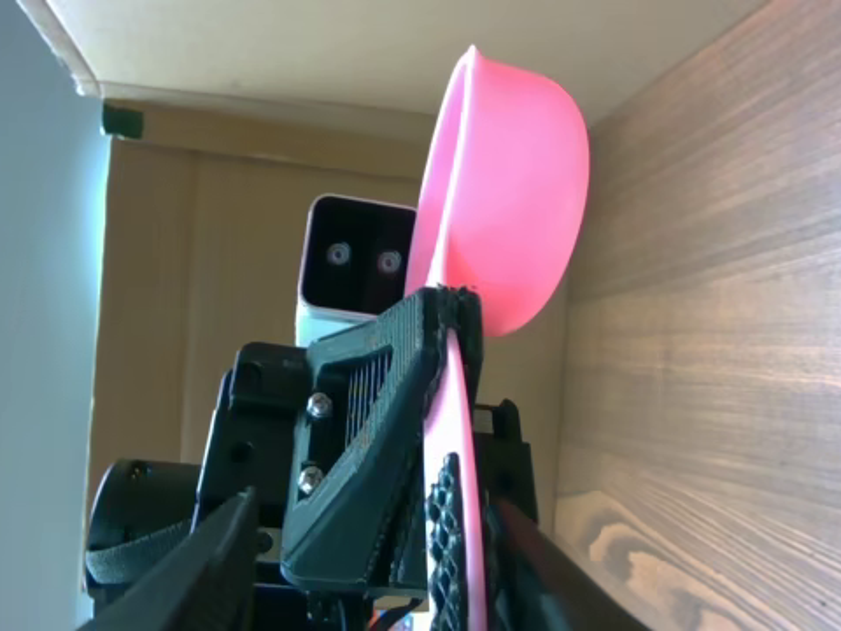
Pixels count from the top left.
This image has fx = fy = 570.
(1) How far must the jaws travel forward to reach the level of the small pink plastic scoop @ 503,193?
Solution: 4.9 cm
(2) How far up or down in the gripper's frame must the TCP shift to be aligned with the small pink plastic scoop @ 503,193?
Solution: 4.4 cm up
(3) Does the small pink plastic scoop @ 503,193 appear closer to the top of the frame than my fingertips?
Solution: Yes
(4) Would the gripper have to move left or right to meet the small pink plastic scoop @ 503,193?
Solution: Right
